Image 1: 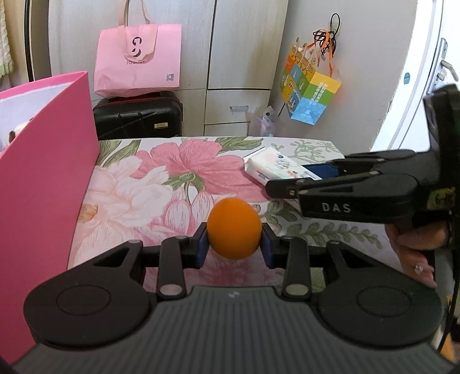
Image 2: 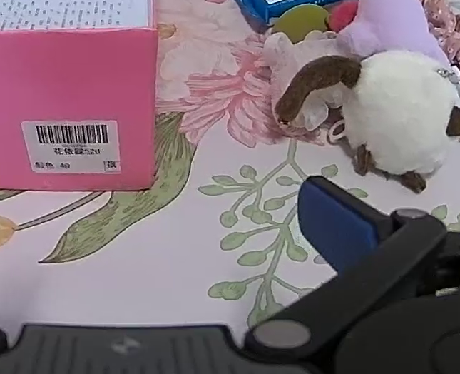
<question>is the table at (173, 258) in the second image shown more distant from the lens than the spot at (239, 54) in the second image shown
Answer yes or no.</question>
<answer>no</answer>
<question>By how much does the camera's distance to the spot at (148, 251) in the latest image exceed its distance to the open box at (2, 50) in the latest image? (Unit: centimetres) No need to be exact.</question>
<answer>6 cm more distance.</answer>
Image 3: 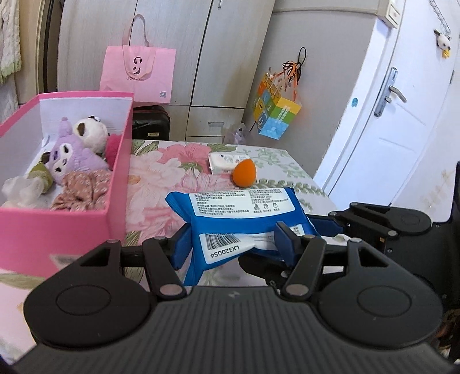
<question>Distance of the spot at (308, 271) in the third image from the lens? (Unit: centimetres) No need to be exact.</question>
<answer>About 7 cm.</answer>
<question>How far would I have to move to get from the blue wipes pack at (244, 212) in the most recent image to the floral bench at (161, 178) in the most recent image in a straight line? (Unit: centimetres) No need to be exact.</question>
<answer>That's roughly 22 cm.</answer>
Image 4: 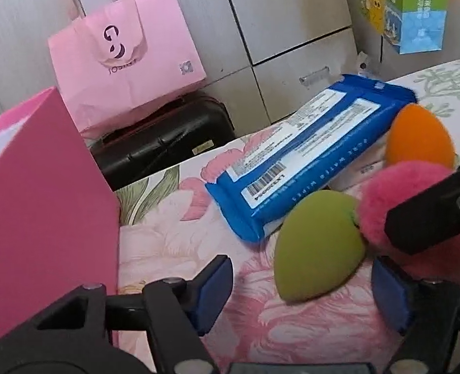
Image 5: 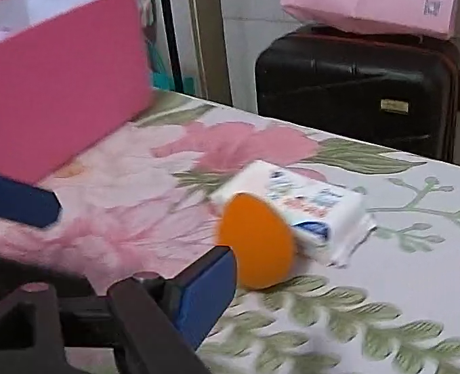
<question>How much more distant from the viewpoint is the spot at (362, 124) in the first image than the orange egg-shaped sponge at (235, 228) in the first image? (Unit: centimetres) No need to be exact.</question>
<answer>43 cm behind.</answer>
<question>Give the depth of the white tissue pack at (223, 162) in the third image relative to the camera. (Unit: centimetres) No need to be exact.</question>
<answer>Close to 39 cm.</answer>
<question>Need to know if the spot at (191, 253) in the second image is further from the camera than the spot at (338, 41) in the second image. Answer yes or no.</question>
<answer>no</answer>
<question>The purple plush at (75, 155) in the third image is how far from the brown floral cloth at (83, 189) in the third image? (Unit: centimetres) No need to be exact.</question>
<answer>About 6 cm, straight-line.</answer>
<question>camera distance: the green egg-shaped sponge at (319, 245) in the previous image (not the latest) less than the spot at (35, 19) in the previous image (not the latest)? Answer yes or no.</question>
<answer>yes</answer>
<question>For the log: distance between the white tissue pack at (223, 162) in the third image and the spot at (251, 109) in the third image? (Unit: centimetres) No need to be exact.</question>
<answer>Around 90 cm.</answer>
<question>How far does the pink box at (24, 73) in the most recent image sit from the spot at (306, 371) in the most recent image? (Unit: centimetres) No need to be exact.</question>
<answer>~26 cm</answer>
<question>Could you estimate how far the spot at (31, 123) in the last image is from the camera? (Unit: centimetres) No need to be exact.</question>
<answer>Approximately 35 cm.</answer>
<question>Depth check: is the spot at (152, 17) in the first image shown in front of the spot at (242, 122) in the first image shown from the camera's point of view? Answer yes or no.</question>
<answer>yes</answer>
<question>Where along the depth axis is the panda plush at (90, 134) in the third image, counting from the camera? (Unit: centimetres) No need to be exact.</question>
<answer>It's 28 cm away.</answer>
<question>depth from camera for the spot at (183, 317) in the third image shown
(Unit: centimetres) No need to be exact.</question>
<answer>Approximately 5 cm.</answer>
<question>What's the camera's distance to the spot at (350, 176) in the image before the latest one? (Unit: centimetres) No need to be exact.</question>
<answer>Around 21 cm.</answer>
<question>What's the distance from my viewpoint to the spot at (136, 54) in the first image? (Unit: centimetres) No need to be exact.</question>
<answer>Estimated at 61 cm.</answer>
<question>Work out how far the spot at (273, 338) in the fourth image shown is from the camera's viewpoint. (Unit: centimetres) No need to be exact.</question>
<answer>Somewhere near 15 cm.</answer>
